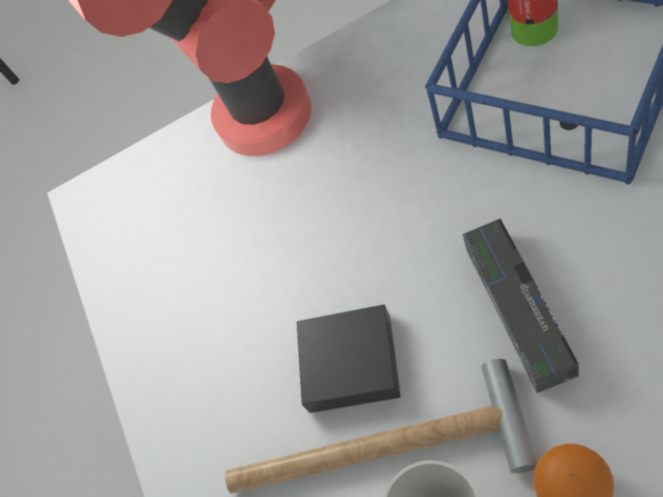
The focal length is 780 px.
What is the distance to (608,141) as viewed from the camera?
91.6 centimetres

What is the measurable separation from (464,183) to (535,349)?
245 millimetres

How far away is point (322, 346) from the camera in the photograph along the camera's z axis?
85.2cm

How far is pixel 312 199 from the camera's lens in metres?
0.989

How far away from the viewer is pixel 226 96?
98.6 cm

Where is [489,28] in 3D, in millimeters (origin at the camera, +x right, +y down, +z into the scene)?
(204, -284, 1013)

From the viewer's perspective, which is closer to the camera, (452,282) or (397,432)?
(397,432)

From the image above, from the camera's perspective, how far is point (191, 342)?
36.81 inches

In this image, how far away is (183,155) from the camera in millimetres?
1083

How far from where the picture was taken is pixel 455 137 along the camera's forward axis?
37.89 inches

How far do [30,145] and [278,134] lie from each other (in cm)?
141.0

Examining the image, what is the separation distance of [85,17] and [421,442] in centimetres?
53.3

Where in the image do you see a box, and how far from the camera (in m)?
(520, 306), 0.806 m

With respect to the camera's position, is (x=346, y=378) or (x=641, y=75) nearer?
(x=346, y=378)

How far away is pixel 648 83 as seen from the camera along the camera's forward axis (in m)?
0.824

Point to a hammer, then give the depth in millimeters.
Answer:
(408,439), 784 millimeters

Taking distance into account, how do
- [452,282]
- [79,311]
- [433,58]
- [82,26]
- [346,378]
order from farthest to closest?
[82,26] → [79,311] → [433,58] → [452,282] → [346,378]

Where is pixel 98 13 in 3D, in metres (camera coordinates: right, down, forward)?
(-0.229, -0.230, 0.768)

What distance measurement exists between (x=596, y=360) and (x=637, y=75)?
37.2 cm
